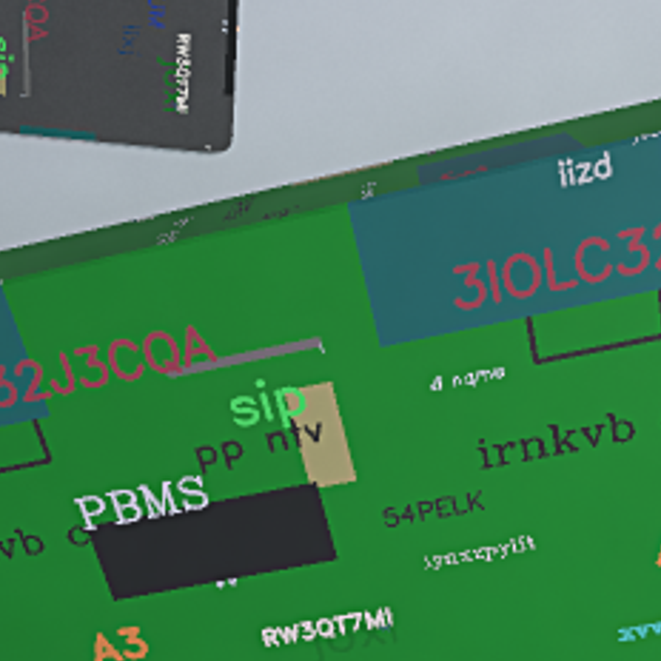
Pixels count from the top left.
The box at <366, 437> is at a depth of 18.2 cm.
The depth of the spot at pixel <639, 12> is 19.1 cm.
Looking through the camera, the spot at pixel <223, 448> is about 18.5 cm away.
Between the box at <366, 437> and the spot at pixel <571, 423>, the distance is 3.9 cm.
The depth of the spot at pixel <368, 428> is 18.2 cm.
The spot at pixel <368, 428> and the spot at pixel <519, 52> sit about 8.1 cm from each other.
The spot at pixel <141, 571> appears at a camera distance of 19.4 cm.
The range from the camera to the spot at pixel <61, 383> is 18.2 cm.
